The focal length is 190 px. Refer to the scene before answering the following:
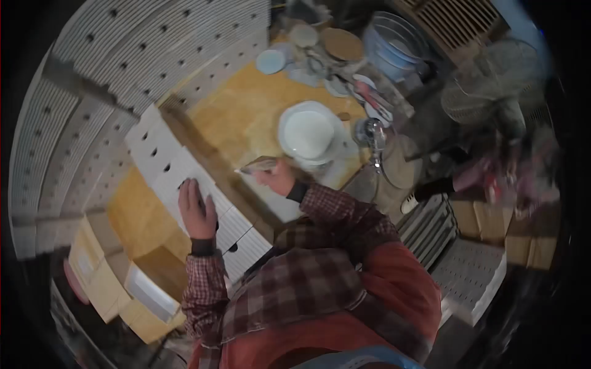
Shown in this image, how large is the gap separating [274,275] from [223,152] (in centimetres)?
43.6

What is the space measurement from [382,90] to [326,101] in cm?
27.2

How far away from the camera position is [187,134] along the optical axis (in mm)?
545

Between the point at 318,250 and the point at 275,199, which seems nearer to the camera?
the point at 318,250

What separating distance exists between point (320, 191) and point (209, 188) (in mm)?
245

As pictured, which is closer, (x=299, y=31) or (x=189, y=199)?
(x=189, y=199)

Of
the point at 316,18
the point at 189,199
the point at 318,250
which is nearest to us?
the point at 318,250

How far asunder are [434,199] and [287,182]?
1.447 meters

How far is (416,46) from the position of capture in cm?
56.8

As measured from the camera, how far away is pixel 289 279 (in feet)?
0.829

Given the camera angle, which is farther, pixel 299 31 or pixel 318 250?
pixel 299 31

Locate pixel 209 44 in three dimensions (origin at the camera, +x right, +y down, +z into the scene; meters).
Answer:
(-0.225, -0.383, 0.408)

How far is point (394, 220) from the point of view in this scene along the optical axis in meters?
1.273

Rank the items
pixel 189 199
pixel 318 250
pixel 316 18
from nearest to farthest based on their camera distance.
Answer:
pixel 318 250 → pixel 189 199 → pixel 316 18

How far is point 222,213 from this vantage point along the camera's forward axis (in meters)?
0.398

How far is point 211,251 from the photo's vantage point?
37.7cm

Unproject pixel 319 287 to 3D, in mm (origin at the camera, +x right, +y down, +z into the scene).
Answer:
(41, 144, 215)

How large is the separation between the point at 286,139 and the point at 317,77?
0.896 ft

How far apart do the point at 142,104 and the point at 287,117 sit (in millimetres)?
457

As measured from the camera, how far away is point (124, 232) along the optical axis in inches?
20.49

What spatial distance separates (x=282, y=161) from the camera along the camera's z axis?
0.375m

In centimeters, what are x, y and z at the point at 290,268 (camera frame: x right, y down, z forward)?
(0.3, 14.4, 27.8)

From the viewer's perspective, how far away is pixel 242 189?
0.557 meters
